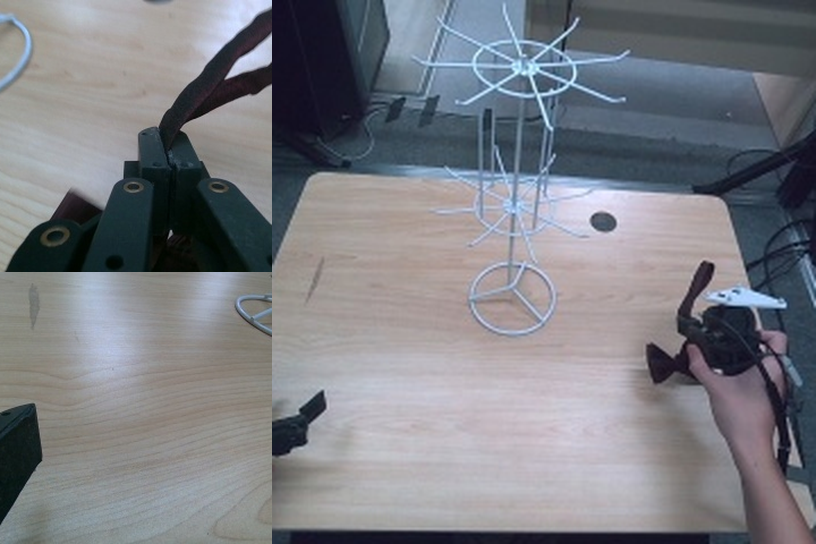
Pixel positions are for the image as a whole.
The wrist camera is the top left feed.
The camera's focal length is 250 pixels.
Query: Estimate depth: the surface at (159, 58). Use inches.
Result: Close to 10.0 inches.
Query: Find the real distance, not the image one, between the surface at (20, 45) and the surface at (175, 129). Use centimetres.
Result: roughly 23.6 centimetres
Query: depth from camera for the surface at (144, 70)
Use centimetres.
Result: Approximately 24.8 centimetres.
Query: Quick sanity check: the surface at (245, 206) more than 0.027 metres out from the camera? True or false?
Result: True.
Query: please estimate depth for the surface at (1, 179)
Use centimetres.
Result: The camera is 19.8 centimetres from the surface at (1, 179).
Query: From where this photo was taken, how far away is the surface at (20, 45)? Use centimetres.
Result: 27.0 centimetres or so.
